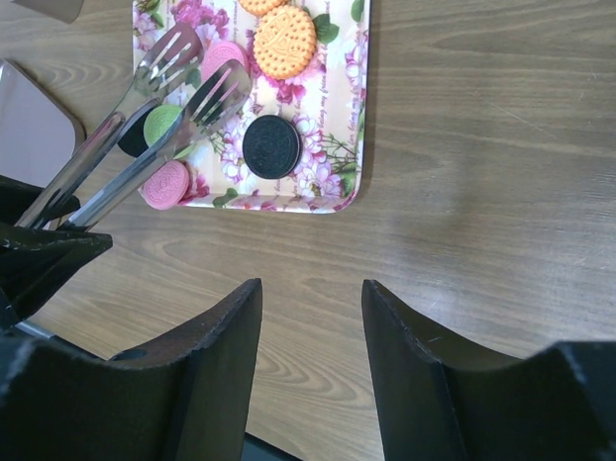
Q1. is point (400,287) nearer to camera compared to point (222,422)
Return a boolean.
A1. false

Q2. How far off is point (113,197) from whoever took this picture? Tell me briefly.
A2. I'd say 27.2cm.

Q3. Check whether the distance from the camera to point (260,449) is below 20cm. Return a boolean.
A3. false

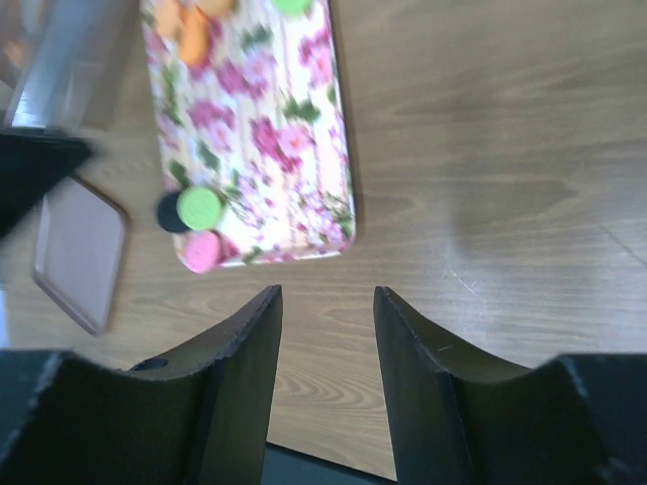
Q4. is point (541,139) nearer to camera compared to point (394,371)
Return a boolean.
A4. false

Q5. How far off is point (320,20) from whoever took this picture? Tell me briefly.
A5. I'd say 33.7cm.

Q6. Check whether the distance from the camera to point (266,237) is below 50cm. Return a boolean.
A6. true

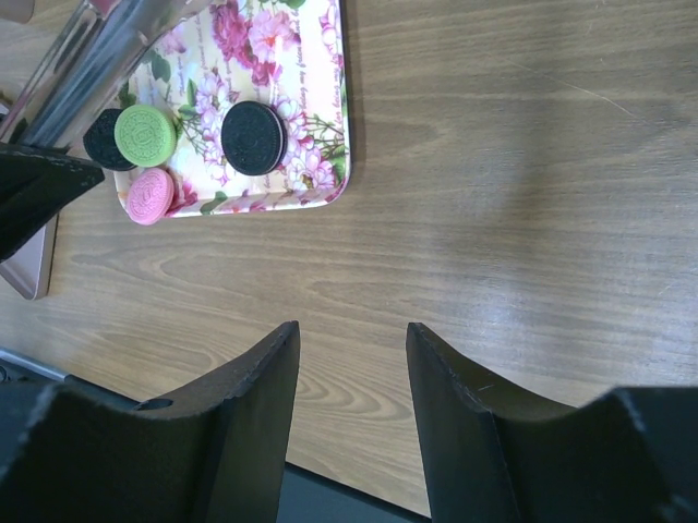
Q7. is point (572,369) nearer to camera compared to point (283,234)
Return a boolean.
A7. true

Q8. How far off is point (581,63) from whoever took this picture? Tell me briefly.
A8. I'd say 19.2cm.

Q9. Check whether the distance from the camera to point (652,338) is below 30cm. Return a boolean.
A9. true

